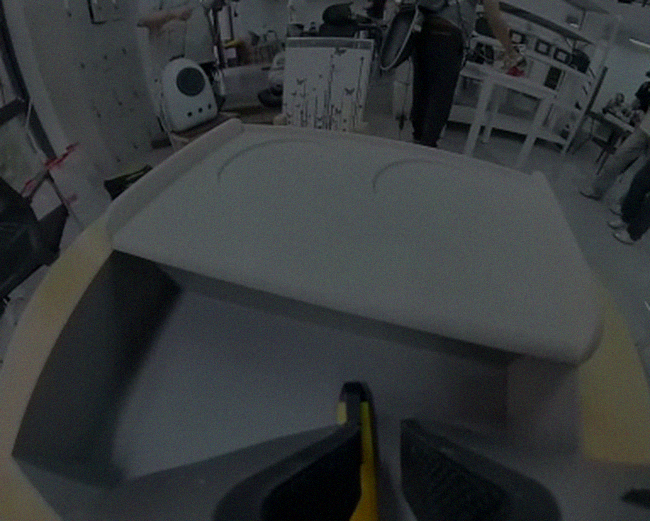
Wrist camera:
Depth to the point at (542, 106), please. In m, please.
Roughly 1.35 meters.
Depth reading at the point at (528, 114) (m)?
The camera is 2.59 meters from the point at (528, 114).
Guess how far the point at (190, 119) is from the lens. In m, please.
1.47 meters.
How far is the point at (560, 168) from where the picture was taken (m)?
The depth is 2.04 meters.
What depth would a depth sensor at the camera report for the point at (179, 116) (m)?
Roughly 1.42 meters.
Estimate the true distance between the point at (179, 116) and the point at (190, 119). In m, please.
approx 0.08 meters
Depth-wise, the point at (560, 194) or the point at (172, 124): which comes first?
It's the point at (172, 124).
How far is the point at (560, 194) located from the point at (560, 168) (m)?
I'd say 0.68 meters.
